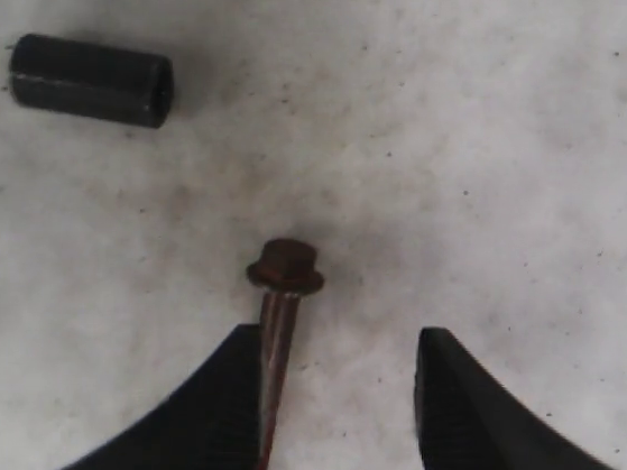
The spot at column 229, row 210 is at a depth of 15.2 cm.
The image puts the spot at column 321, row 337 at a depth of 15.9 cm.
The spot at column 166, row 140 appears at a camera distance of 14.9 cm.
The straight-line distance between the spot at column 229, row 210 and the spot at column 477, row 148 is 6.9 cm.
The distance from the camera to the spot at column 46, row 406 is 16.6 cm.
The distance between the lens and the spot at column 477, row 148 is 14.7 cm.
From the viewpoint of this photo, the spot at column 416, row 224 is 15.2 cm away.
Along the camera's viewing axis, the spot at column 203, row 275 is 15.6 cm out.
